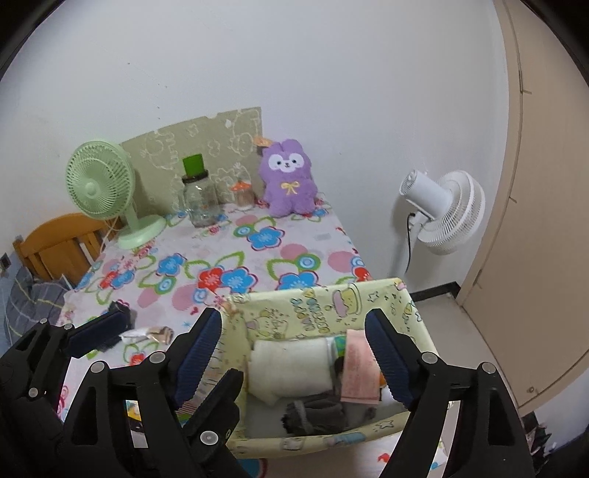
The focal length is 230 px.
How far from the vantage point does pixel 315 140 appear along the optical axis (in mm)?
605

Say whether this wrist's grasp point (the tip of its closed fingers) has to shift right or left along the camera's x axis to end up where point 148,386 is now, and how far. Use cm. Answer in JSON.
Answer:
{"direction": "left", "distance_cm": 4.9}

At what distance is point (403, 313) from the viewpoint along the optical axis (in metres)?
0.21

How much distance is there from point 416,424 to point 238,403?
18.8 cm

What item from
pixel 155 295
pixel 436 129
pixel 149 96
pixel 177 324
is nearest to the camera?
pixel 177 324

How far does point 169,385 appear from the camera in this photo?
0.06m

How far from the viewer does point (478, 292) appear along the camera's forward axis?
926 millimetres

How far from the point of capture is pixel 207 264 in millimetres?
434

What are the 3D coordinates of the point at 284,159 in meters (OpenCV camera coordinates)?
(-0.022, -0.237, 0.549)

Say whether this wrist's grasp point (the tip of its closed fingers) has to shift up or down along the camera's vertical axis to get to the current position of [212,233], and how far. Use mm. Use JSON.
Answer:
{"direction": "up", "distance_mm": 81}

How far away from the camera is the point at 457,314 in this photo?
1038 millimetres

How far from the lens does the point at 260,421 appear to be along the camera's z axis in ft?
0.62

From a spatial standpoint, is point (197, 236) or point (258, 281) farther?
point (197, 236)

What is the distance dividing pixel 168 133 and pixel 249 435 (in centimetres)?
71.4

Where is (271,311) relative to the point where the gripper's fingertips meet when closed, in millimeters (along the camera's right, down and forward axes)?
(-24, 28, 107)

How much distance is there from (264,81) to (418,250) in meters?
0.90

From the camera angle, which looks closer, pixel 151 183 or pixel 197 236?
pixel 197 236

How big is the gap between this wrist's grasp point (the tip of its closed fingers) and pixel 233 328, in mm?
115

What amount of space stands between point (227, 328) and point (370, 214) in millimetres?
698

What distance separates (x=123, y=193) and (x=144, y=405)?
0.54 meters

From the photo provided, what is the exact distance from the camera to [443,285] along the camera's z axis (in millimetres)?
1116

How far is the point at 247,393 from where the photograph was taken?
0.700 ft

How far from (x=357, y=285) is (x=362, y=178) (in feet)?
1.83

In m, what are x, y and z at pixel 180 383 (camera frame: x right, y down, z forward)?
(-0.040, 0.047, 0.064)

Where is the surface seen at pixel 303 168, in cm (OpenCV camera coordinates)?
(2.7, -21.4, 55.3)

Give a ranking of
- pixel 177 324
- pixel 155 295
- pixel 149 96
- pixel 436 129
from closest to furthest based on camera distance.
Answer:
pixel 177 324 < pixel 155 295 < pixel 149 96 < pixel 436 129

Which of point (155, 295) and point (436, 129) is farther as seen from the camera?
point (436, 129)
